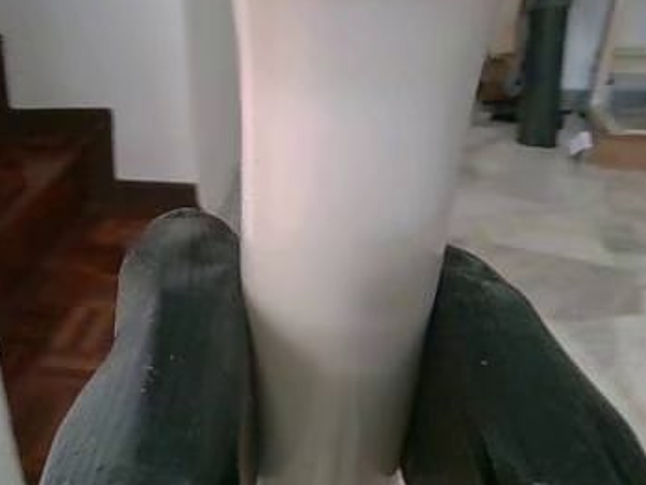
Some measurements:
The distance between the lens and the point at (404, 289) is 2.9 inches.
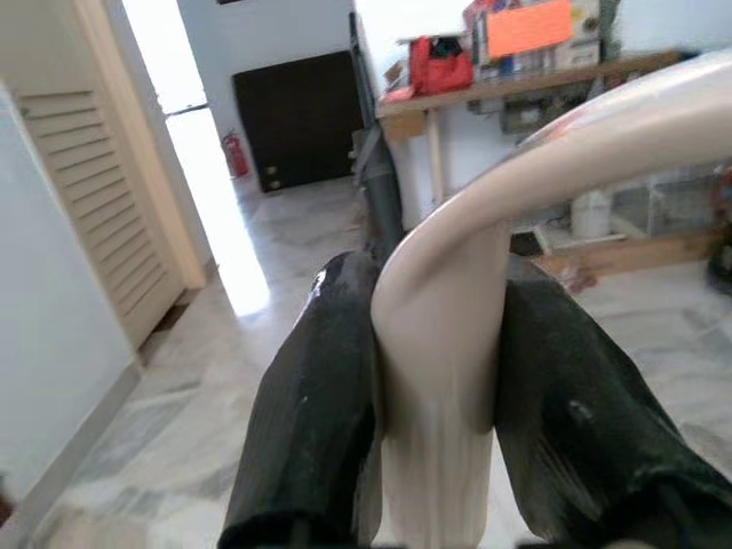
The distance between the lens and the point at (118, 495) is 44.0 inches.
